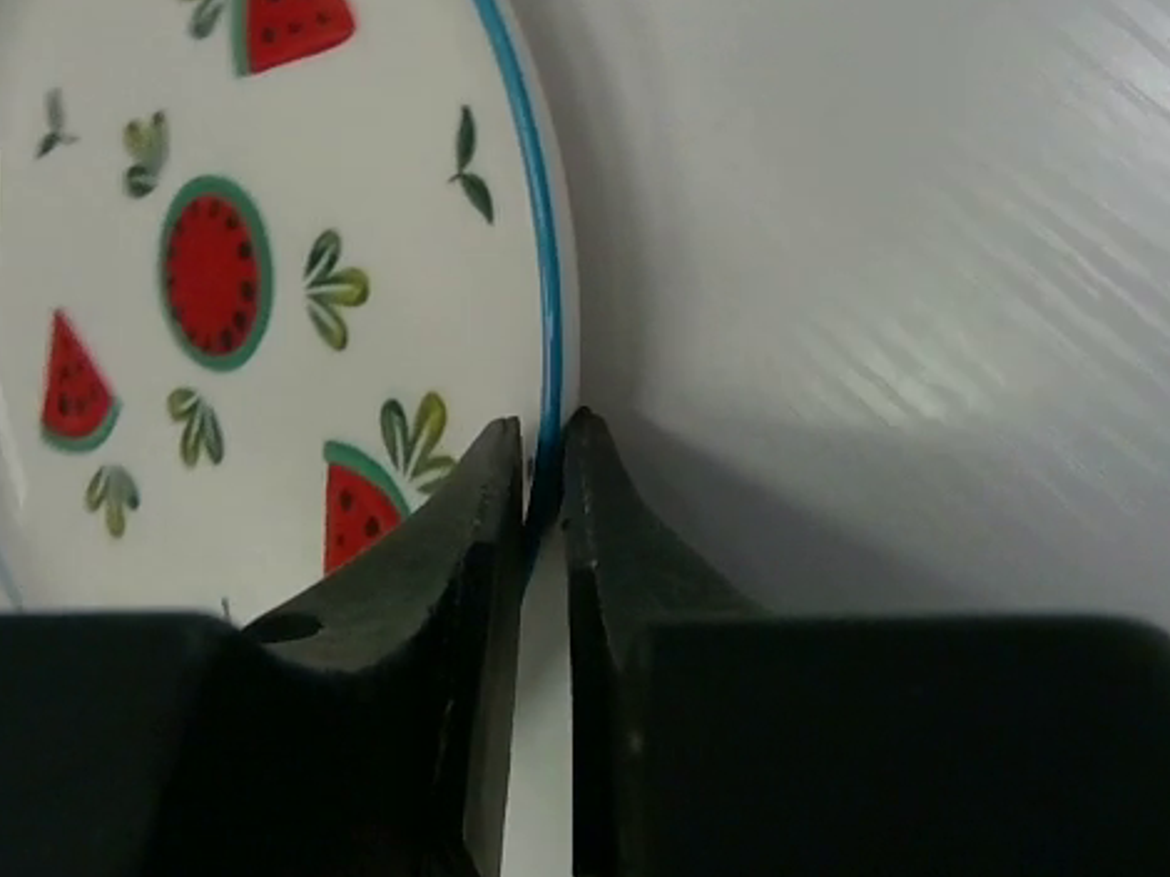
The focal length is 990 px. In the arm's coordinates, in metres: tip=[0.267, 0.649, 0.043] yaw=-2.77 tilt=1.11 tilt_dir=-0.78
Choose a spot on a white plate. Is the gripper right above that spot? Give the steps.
White plate: pixel (250, 213)
Going straight down, the gripper lands at: (550, 441)
Offset right in the image ≈ -0.080 m
Offset up in the image ≈ 0.044 m
Image right, in the arm's axes = (cos(yaw), sin(yaw)) = (cos(-2.77), sin(-2.77)) = (-0.932, -0.363)
Image up, in the arm's axes = (-sin(yaw), cos(yaw)) = (0.363, -0.932)
Move = offset right × image right + offset up × image up = -0.080 × (-0.932, -0.363) + 0.044 × (0.363, -0.932) = (0.091, -0.012) m
New position = tip + move = (0.267, 0.649) + (0.091, -0.012) = (0.358, 0.637) m
Length of the move = √(0.091² + (-0.012)²) = 0.092 m
Lined up (within 0.02 m)? 0.092 ≥ 0.02, so no
